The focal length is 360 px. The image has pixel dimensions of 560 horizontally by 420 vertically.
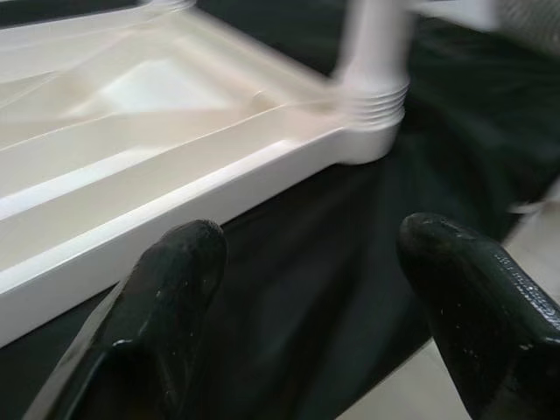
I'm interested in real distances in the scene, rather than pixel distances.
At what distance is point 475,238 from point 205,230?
62 millimetres

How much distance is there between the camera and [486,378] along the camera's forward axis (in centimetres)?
6.4

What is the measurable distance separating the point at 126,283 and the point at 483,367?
6.8cm

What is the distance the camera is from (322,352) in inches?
7.69

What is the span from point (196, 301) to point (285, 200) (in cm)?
18.3

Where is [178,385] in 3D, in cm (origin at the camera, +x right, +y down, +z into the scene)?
(-2.0, 3.3, 6.6)

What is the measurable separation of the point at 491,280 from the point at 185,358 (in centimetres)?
6.0

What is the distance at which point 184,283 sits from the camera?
0.068 metres

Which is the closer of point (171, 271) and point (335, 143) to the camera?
point (171, 271)

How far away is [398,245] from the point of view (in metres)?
0.100

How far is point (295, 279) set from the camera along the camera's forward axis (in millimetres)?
216

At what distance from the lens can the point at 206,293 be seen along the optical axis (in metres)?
0.082

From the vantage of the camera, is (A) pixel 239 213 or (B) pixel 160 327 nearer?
(B) pixel 160 327

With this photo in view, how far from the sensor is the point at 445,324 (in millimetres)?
77

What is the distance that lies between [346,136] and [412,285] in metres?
0.173

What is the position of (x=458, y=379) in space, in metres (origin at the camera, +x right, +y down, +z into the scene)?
(0.036, 0.036, 0.073)

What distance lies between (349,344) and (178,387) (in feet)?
0.490

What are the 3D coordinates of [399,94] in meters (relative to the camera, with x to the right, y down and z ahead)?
(0.078, -0.077, 0.237)

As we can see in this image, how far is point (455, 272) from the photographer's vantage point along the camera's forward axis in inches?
2.84

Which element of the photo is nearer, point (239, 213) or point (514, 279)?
point (514, 279)

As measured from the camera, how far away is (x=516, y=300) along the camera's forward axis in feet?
0.197
